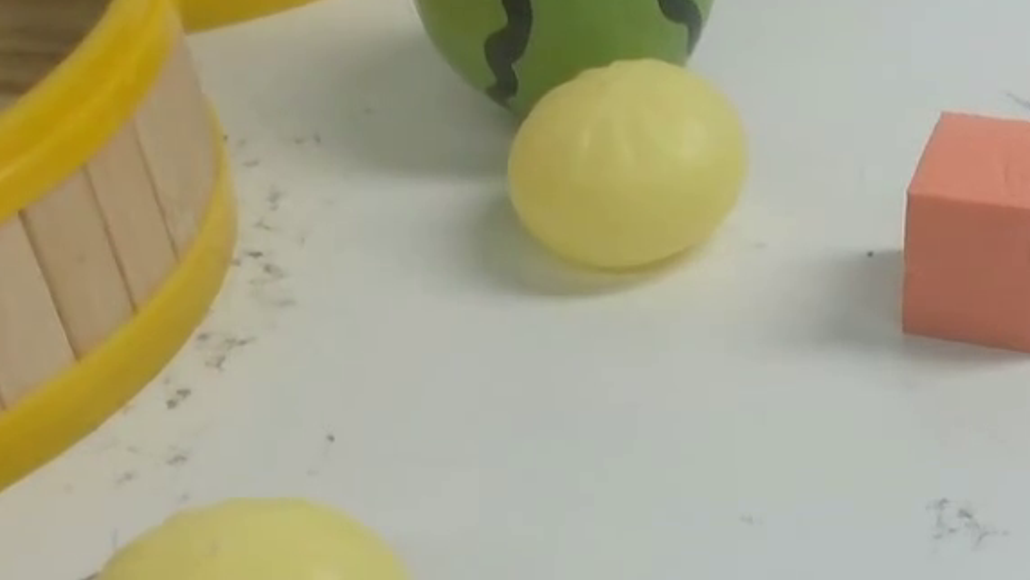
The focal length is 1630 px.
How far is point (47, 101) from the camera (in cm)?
30.5
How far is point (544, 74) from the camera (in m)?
0.38
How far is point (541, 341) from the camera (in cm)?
35.4
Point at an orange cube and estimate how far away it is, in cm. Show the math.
Location: (1002, 188)
Opposite edges: (974, 342), (1011, 120)
Size in pixels = √((1011 − 974)² + (342 − 120)²) = 225 px
Actual size ≈ 4.6 cm
Distance from the camera = focal length × actual size ÷ size in pixels = 1630 × 4.6 ÷ 225 = 33.3 cm
